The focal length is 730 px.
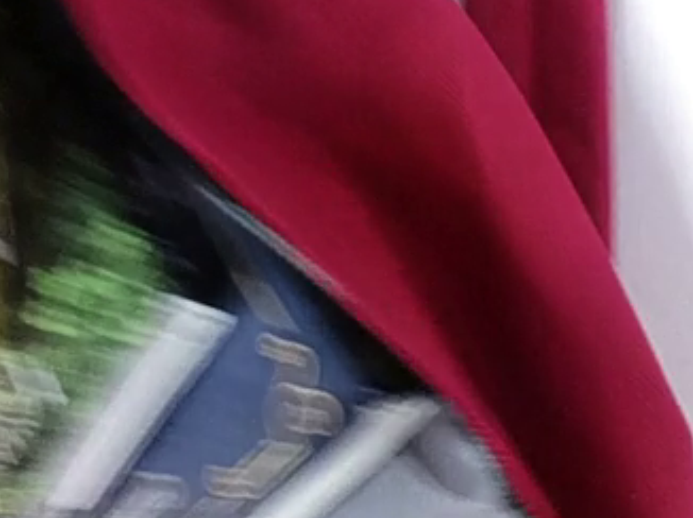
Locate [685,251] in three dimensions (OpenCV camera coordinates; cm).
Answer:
(7.2, -0.1, 14.4)

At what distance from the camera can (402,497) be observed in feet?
0.601

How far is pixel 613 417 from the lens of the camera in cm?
12.1

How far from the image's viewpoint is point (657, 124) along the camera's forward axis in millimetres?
150

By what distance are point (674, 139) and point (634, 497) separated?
0.077 m

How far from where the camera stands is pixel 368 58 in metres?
0.119

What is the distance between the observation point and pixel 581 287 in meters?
0.121

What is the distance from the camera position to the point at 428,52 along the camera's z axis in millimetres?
120

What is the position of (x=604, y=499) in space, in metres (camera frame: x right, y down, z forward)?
(0.046, 0.045, 0.124)

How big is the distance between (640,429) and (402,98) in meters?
0.072

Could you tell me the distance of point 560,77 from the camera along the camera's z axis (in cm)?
16.0

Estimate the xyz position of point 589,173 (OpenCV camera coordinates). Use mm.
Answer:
(53, -19, 154)

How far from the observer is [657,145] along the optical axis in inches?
5.89

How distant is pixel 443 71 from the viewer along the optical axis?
12.0 cm
